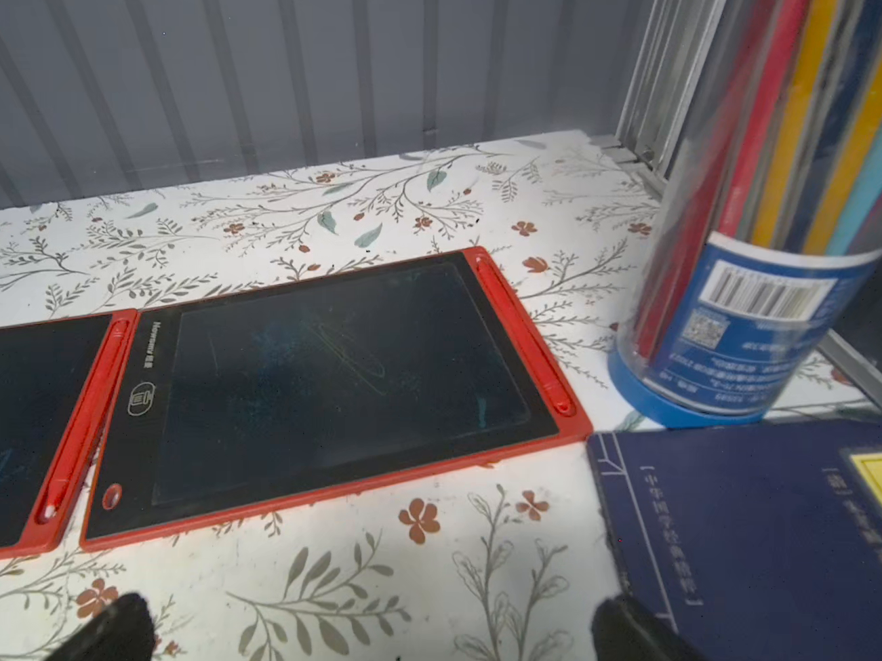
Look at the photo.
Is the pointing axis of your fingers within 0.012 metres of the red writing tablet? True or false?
False.
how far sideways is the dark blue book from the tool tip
Close to 0.128 metres to the right.
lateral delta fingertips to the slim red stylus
Probably 0.073 metres to the right.
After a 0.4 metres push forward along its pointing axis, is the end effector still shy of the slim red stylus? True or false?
False.
